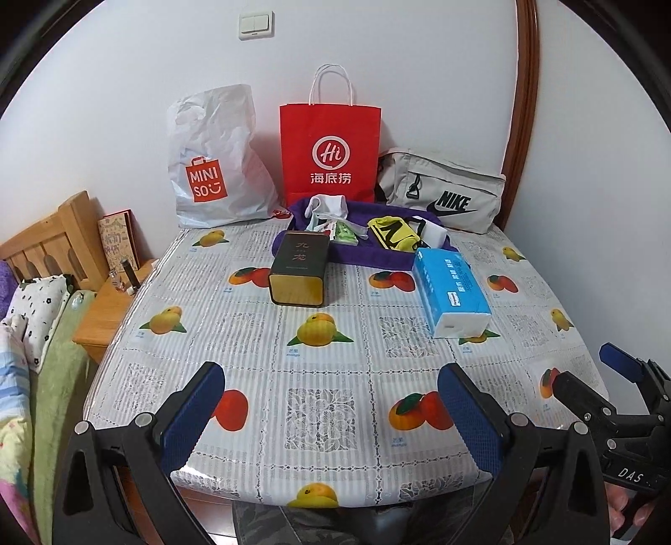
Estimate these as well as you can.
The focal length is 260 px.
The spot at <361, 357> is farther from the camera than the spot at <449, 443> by 9 cm.
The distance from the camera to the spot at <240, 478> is 20 cm.
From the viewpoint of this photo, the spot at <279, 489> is 20 cm away.
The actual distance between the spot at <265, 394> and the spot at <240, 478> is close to 11 cm.
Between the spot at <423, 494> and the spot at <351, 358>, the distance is 20 cm.
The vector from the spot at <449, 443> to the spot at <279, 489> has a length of 19 cm.
